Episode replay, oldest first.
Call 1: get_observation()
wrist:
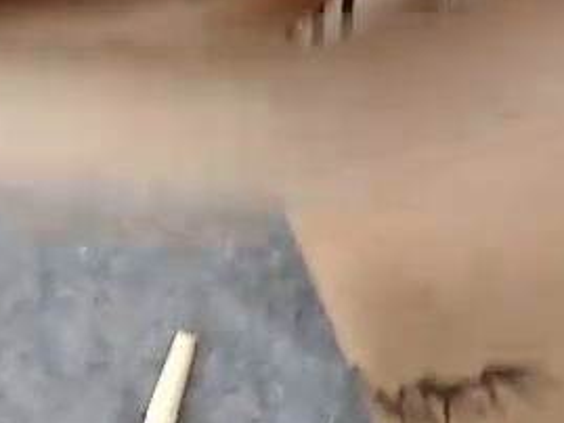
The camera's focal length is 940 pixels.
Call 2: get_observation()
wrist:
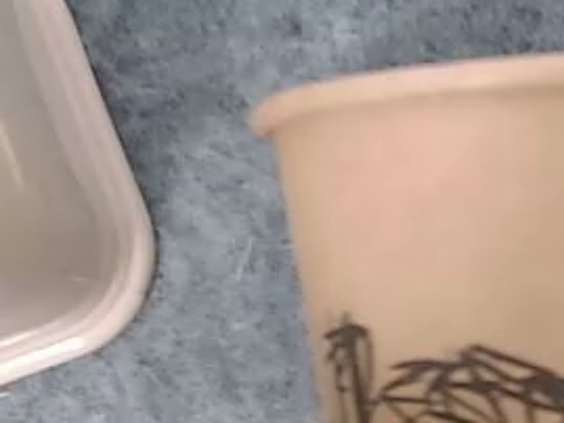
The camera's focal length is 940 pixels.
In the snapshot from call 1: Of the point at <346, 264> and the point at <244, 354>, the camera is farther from the point at <244, 354>.
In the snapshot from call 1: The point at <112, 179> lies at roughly 183 mm from the camera.
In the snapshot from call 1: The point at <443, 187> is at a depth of 117 mm.
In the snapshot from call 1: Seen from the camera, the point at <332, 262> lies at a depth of 130 mm.
